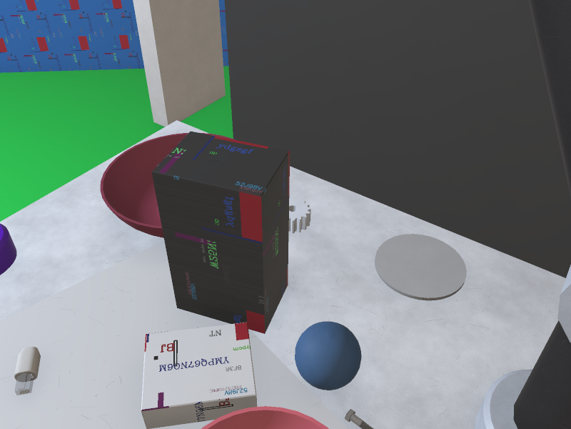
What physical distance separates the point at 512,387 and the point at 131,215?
0.43 m

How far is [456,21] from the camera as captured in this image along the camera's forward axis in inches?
24.75

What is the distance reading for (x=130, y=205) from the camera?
2.044 ft

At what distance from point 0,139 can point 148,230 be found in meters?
1.92

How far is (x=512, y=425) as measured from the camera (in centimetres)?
39.7

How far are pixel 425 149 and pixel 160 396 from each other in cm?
50.2

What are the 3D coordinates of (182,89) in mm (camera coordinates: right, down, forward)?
(-429, -518, 2194)

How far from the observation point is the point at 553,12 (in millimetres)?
231

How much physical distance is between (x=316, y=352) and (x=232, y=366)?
7.3 cm

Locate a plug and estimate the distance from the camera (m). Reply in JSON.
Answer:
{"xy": [26, 370], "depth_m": 0.453}

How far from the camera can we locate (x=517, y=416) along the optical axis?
15.49 inches

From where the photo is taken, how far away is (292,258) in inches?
22.90

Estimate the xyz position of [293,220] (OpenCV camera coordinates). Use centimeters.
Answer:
(0.9, 0.7, 60.1)

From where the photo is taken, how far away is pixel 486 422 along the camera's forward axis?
40.2cm

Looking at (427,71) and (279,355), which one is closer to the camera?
(279,355)

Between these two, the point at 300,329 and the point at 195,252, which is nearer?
the point at 195,252

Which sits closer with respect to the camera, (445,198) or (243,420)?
(243,420)

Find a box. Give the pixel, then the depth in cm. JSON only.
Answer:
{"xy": [225, 227], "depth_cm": 42.9}

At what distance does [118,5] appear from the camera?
2.46 m

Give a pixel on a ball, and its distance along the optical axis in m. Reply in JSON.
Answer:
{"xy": [327, 355], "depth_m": 0.423}
